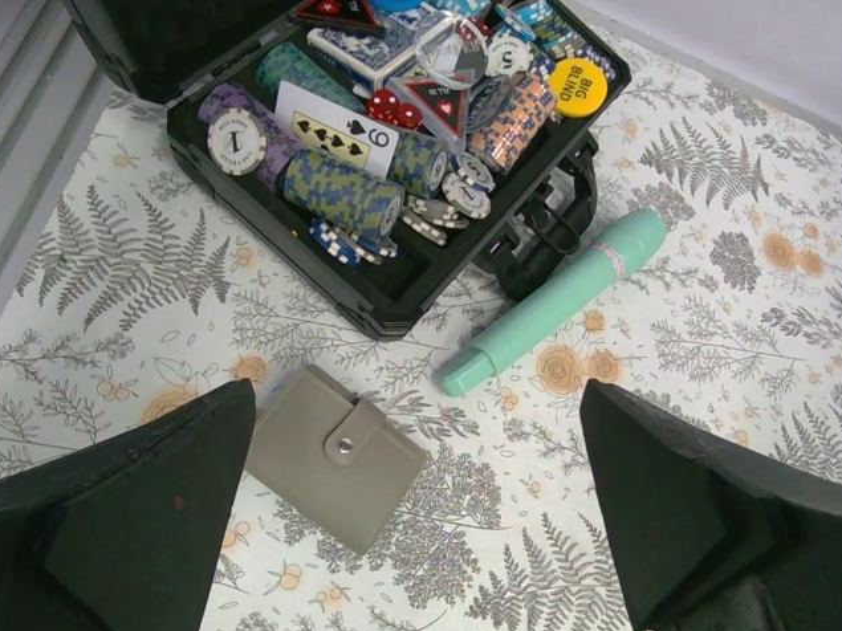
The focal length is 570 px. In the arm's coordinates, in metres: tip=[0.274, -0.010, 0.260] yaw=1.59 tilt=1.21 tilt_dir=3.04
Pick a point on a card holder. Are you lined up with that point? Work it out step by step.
Card holder: at (330, 458)
Where the gripper would land if it went straight down: (317, 464)
Gap right in the image ≈ 0.007 m
Gap up in the image ≈ 0.004 m
Image right, in the arm's axes = (cos(yaw), sin(yaw)) = (cos(1.59), sin(1.59)) = (-0.019, 1.000)
Image up, in the arm's axes = (-sin(yaw), cos(yaw)) = (-1.000, -0.019)
Move = gap right × image right + gap up × image up = 0.007 × (-0.019, 1.000) + 0.004 × (-1.000, -0.019) = (-0.004, 0.007) m
Goal = tip + move = (0.274, -0.010) + (-0.004, 0.007) = (0.270, -0.003) m
Length of the move = √((-0.004)² + 0.007²) = 0.008 m
Lined up (within 0.02 m)? 0.008 < 0.02, so yes
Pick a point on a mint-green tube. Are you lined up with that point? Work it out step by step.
Mint-green tube: at (627, 244)
Where the gripper would land if it went straight down: (317, 464)
Gap right in the image ≈ 0.229 m
Gap up in the image ≈ 0.174 m
Image right, in the arm's axes = (cos(yaw), sin(yaw)) = (cos(1.59), sin(1.59)) = (-0.019, 1.000)
Image up, in the arm's axes = (-sin(yaw), cos(yaw)) = (-1.000, -0.019)
Move = gap right × image right + gap up × image up = 0.229 × (-0.019, 1.000) + 0.174 × (-1.000, -0.019) = (-0.178, 0.226) m
Goal = tip + move = (0.274, -0.010) + (-0.178, 0.226) = (0.096, 0.216) m
Length of the move = √((-0.178)² + 0.226²) = 0.288 m
Lined up (within 0.02 m)? 0.288 ≥ 0.02, so no
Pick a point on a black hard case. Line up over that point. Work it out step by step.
Black hard case: at (171, 47)
Where the gripper would land if it went straight down: (317, 464)
Gap right in the image ≈ -0.111 m
Gap up in the image ≈ 0.242 m
Image right, in the arm's axes = (cos(yaw), sin(yaw)) = (cos(1.59), sin(1.59)) = (-0.019, 1.000)
Image up, in the arm's axes = (-sin(yaw), cos(yaw)) = (-1.000, -0.019)
Move = gap right × image right + gap up × image up = -0.111 × (-0.019, 1.000) + 0.242 × (-1.000, -0.019) = (-0.240, -0.116) m
Goal = tip + move = (0.274, -0.010) + (-0.240, -0.116) = (0.034, -0.126) m
Length of the move = √((-0.240)² + (-0.116)²) = 0.267 m
Lined up before moving (within 0.02 m)? 0.267 ≥ 0.02, so no
